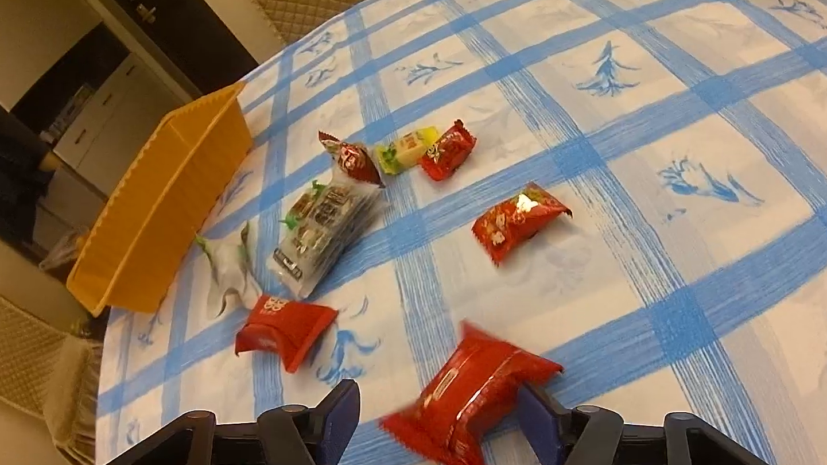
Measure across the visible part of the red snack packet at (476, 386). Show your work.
Physical size ~ 5.8 cm
Edges: (426, 458), (508, 342)
Size in the image = sqrt((508 - 426)**2 + (458 - 342)**2) = 142 px
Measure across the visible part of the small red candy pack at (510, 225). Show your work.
Physical size ~ 4.6 cm
Edges: (481, 245), (553, 196)
Size in the image = sqrt((553 - 481)**2 + (245 - 196)**2) = 87 px
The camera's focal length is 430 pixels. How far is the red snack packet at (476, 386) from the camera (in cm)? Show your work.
Distance = focal length * physical size / size in the image = 430 * 5.8 / 142 = 17.6 cm
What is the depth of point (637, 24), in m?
0.27
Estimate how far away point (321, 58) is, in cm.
47.4
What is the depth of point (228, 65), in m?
2.61
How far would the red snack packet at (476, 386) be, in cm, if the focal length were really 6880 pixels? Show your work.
Distance = focal length * physical size / size in the image = 6880 * 5.8 / 142 = 281.0 cm
